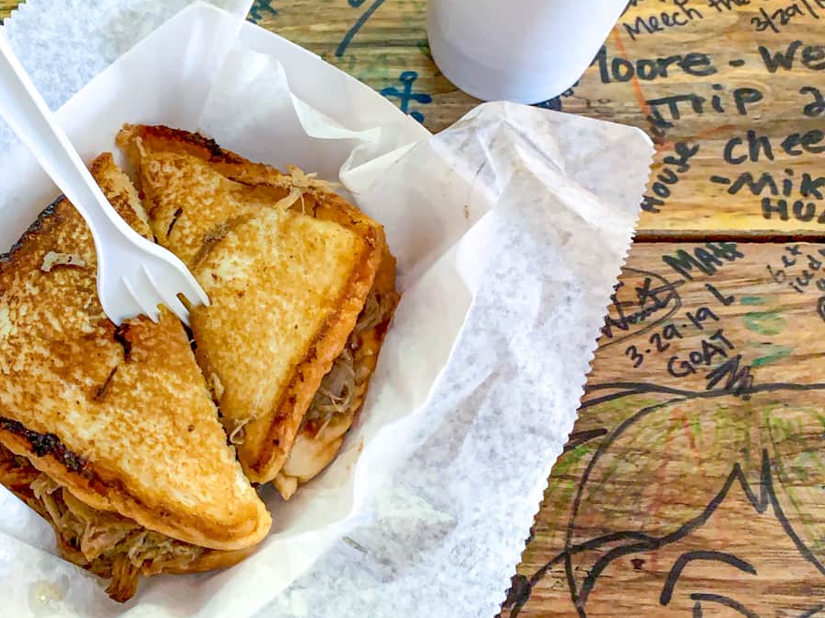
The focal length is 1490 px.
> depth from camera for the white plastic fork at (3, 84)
The distance from the camera to the white plastic fork at (3, 84) is 39.0 centimetres.
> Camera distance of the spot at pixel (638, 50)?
Along the camera's viewing axis, the spot at pixel (638, 50) is 52.6 centimetres out.
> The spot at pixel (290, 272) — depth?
The spot at pixel (290, 272) has a depth from the camera of 45.3 centimetres.
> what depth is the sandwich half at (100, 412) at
The z-distance from the camera to the sandwich half at (100, 412) is 44.0 centimetres.
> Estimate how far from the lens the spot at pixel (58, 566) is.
The camera is separated from the spot at pixel (58, 566) by 42.3 centimetres.
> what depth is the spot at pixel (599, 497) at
The distance from the camera to the spot at pixel (599, 497) is 45.0 centimetres.
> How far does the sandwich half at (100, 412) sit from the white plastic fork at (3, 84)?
Going straight from the white plastic fork at (3, 84) to the sandwich half at (100, 412) covers 10.8 centimetres.
